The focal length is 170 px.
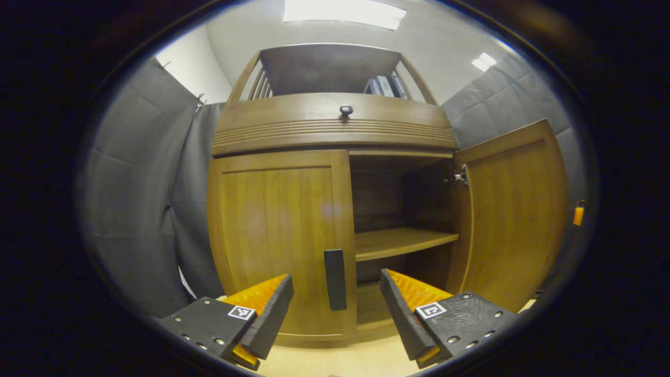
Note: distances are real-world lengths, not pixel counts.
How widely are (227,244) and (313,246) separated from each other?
0.180 metres

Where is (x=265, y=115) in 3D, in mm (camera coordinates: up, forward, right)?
(193, 327, -160)

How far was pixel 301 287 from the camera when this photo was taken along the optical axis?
0.903 ft

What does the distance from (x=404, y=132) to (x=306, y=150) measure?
0.749 feet

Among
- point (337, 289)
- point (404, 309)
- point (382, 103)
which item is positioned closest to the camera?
point (404, 309)

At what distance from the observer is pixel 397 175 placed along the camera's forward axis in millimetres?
687

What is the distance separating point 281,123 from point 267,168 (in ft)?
0.395

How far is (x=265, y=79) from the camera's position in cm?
60.8

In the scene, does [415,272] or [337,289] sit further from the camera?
[415,272]

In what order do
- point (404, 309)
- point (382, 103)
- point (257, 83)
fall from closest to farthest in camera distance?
point (404, 309), point (382, 103), point (257, 83)

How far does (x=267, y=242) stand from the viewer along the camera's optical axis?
0.922 feet

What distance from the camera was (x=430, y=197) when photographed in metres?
0.481

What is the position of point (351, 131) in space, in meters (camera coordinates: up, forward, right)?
(0.141, 0.333, 0.035)

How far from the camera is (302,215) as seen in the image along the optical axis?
11.49 inches

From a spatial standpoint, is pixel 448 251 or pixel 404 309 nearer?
pixel 404 309

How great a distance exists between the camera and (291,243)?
285 mm

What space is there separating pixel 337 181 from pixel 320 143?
0.319ft

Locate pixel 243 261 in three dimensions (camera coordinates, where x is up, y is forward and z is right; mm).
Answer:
(-161, 272, -184)

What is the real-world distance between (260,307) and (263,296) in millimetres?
17

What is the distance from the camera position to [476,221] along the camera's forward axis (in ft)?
0.900

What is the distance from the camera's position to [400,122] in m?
0.349

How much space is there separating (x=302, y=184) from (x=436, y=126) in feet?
1.238

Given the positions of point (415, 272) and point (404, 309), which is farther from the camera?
point (415, 272)
